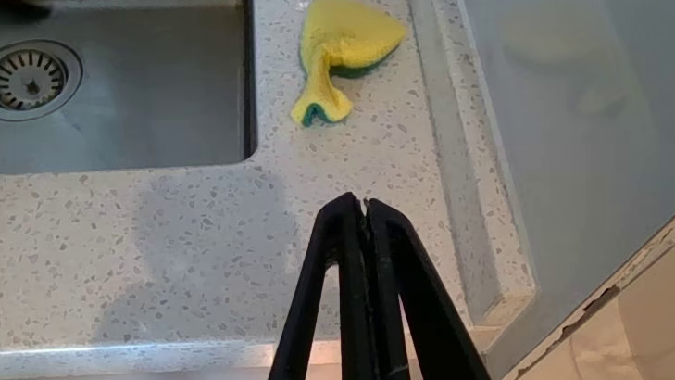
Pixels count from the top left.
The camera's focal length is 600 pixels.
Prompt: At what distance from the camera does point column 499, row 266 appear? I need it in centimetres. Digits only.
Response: 27

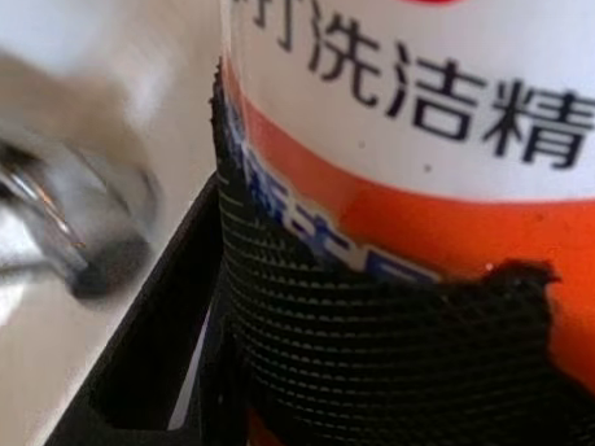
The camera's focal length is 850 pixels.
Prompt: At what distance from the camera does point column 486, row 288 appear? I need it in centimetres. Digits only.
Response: 7

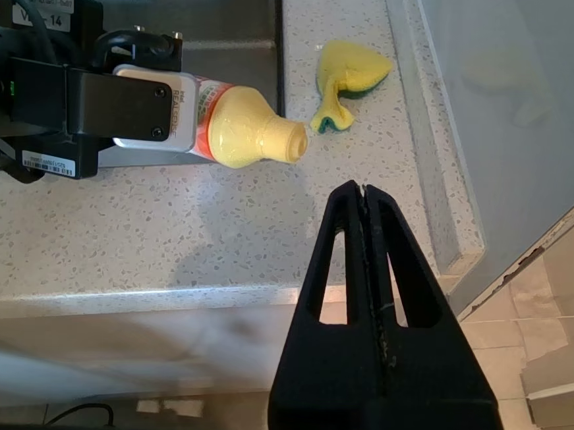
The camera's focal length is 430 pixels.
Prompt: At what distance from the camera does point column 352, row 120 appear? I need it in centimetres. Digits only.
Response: 33

